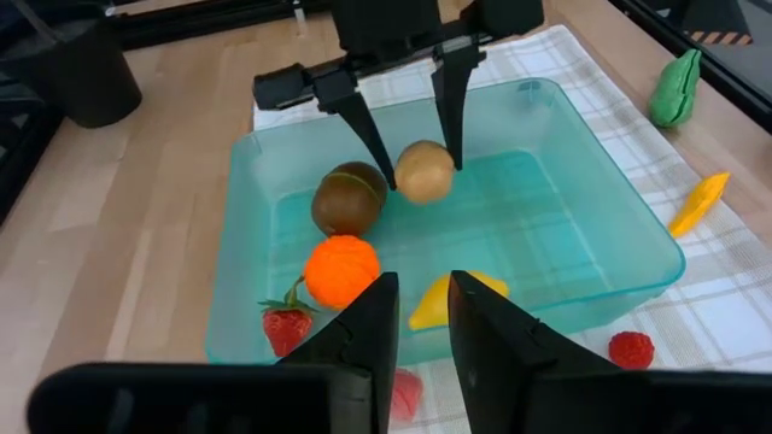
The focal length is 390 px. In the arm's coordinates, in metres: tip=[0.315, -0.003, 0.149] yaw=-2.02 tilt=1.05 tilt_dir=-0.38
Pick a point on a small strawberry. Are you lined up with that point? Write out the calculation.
Small strawberry: at (287, 320)
Where the gripper would land if lowered straight down: (441, 422)
Gap right in the image ≈ -0.090 m
Gap up in the image ≈ 0.055 m
Image right, in the arm's axes = (cos(yaw), sin(yaw)) = (cos(-2.02), sin(-2.02)) = (-0.434, -0.901)
Image up, in the arm's axes = (-sin(yaw), cos(yaw)) = (0.901, -0.434)
Move = gap right * image right + gap up * image up = -0.090 * (-0.434, -0.901) + 0.055 * (0.901, -0.434) = (0.089, 0.057) m
Goal = tip + move = (0.315, -0.003) + (0.089, 0.057) = (0.404, 0.054) m
Distance to move = sqrt(0.089^2 + 0.057^2) = 0.106 m
Lined up (within 0.02 m)? 0.106 >= 0.02, so no
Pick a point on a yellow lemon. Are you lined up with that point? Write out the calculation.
Yellow lemon: at (430, 314)
Where the gripper would land if lowered straight down: (441, 422)
Gap right in the image ≈ -0.001 m
Gap up in the image ≈ 0.053 m
Image right, in the arm's axes = (cos(yaw), sin(yaw)) = (cos(-2.02), sin(-2.02)) = (-0.434, -0.901)
Image up, in the arm's axes = (-sin(yaw), cos(yaw)) = (0.901, -0.434)
Move = gap right * image right + gap up * image up = -0.001 * (-0.434, -0.901) + 0.053 * (0.901, -0.434) = (0.048, -0.022) m
Goal = tip + move = (0.315, -0.003) + (0.048, -0.022) = (0.363, -0.025) m
Distance to move = sqrt(0.048^2 + (-0.022)^2) = 0.053 m
Lined up (within 0.02 m)? 0.053 >= 0.02, so no
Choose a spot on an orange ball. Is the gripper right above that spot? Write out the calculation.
Orange ball: at (341, 271)
Where the gripper would land if lowered straight down: (441, 422)
Gap right in the image ≈ -0.056 m
Gap up in the image ≈ 0.083 m
Image right, in the arm's axes = (cos(yaw), sin(yaw)) = (cos(-2.02), sin(-2.02)) = (-0.434, -0.901)
Image up, in the arm's axes = (-sin(yaw), cos(yaw)) = (0.901, -0.434)
Move = gap right * image right + gap up * image up = -0.056 * (-0.434, -0.901) + 0.083 * (0.901, -0.434) = (0.099, 0.014) m
Goal = tip + move = (0.315, -0.003) + (0.099, 0.014) = (0.414, 0.011) m
Distance to move = sqrt(0.099^2 + 0.014^2) = 0.100 m
Lined up (within 0.02 m)? 0.100 >= 0.02, so no
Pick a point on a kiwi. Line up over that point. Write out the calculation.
Kiwi: at (350, 198)
Where the gripper would land if lowered straight down: (441, 422)
Gap right in the image ≈ -0.051 m
Gap up in the image ≈ 0.138 m
Image right, in the arm's axes = (cos(yaw), sin(yaw)) = (cos(-2.02), sin(-2.02)) = (-0.434, -0.901)
Image up, in the arm's axes = (-sin(yaw), cos(yaw)) = (0.901, -0.434)
Move = gap right * image right + gap up * image up = -0.051 * (-0.434, -0.901) + 0.138 * (0.901, -0.434) = (0.146, -0.014) m
Goal = tip + move = (0.315, -0.003) + (0.146, -0.014) = (0.461, -0.017) m
Distance to move = sqrt(0.146^2 + (-0.014)^2) = 0.147 m
Lined up before moving (within 0.02 m)? 0.147 >= 0.02, so no
